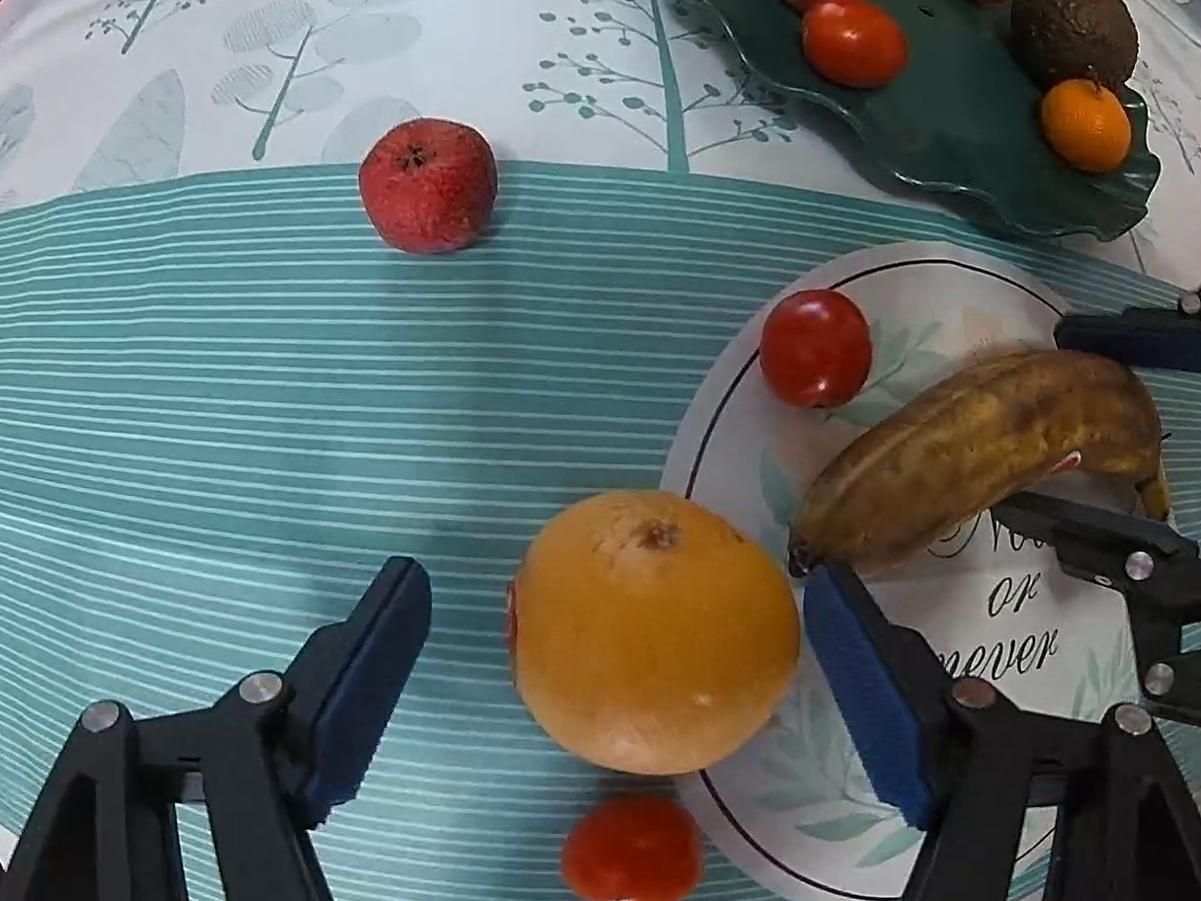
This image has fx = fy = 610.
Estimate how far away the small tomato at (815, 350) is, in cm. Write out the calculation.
Actual size ≈ 2.7 cm
Edges: (815, 288), (815, 408)
Apparent size = 408 - 288 = 120 px
Depth = focal length · actual size / apparent size = 610 · 2.7 / 120 = 13.7 cm
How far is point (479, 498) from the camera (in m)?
0.134
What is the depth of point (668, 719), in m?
0.085
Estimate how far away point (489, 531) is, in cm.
13.3
